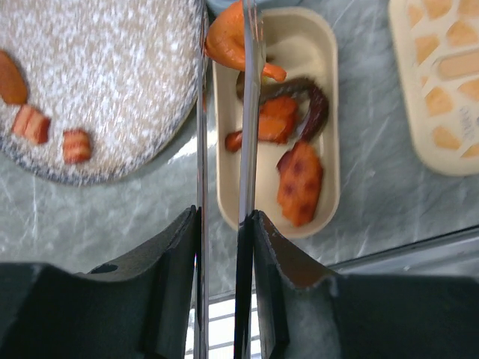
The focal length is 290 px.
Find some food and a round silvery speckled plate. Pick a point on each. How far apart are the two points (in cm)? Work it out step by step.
Food: at (13, 93), depth ≈ 30.8 cm
Round silvery speckled plate: at (108, 65), depth ≈ 30.2 cm
Difference across the image ≈ 10.7 cm
Depth difference = 30.8 - 30.2 = 0.6 cm
Straight-line distance = √(difference across the image² + depth difference²) = √(10.7² + 0.6²) = 10.7 cm
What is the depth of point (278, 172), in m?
0.281
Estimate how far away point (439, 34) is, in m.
0.251
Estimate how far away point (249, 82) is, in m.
0.155
